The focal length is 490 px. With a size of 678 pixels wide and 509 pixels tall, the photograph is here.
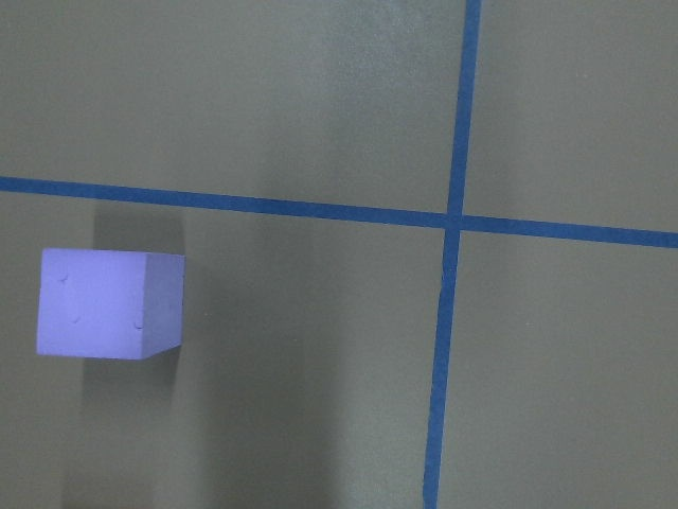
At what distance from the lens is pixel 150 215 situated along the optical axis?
34.4cm

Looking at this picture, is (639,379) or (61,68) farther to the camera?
(61,68)

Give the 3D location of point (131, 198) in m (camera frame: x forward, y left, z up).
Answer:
(0.344, 0.146, 0.038)

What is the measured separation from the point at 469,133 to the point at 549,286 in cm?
11.7

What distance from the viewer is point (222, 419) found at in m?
0.338

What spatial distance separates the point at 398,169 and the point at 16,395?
31.3cm

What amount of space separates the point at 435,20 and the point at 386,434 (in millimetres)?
286

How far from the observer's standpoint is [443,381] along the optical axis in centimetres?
33.2

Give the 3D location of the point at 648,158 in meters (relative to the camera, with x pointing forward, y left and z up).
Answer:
(0.329, -0.209, 0.064)

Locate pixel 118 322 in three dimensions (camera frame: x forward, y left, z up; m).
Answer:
(0.279, 0.126, -0.040)

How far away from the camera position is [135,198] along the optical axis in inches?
13.53

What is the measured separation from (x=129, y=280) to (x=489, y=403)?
0.798 feet

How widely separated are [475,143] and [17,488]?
1.315ft

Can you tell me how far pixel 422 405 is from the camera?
1.090 feet

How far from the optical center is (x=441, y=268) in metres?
0.334

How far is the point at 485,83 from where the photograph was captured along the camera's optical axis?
0.335 meters

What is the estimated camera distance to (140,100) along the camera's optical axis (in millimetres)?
346

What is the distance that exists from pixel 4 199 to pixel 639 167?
0.443 m

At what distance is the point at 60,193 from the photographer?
0.346 m

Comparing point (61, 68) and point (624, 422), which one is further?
point (61, 68)
